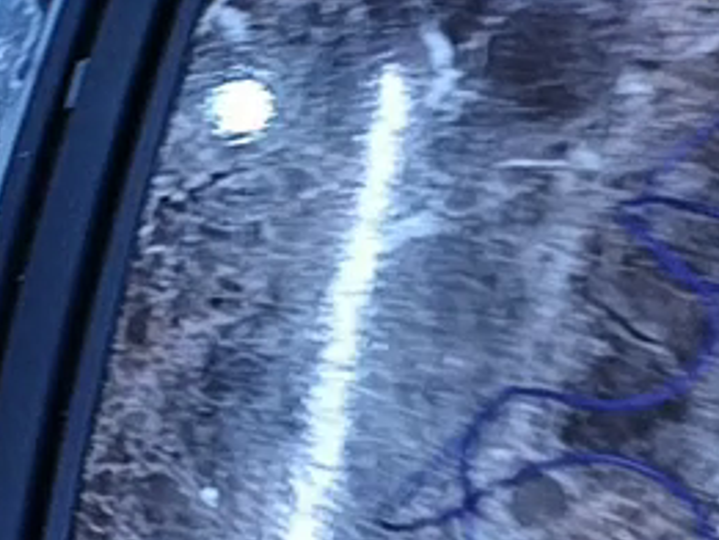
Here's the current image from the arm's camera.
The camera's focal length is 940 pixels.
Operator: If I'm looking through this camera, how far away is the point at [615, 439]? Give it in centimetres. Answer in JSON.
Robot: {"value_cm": 22.5}
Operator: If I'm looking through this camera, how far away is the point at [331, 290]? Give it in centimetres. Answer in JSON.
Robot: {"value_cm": 25.7}
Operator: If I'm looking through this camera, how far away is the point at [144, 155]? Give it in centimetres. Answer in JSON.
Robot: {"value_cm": 28.7}
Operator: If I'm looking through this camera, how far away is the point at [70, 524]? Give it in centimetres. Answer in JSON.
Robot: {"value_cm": 26.2}
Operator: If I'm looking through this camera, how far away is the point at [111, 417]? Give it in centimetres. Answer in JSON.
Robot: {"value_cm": 26.7}
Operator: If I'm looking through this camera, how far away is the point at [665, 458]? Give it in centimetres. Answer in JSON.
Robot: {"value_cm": 22.0}
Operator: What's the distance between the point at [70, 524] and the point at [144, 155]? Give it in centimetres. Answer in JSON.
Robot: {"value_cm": 11.3}
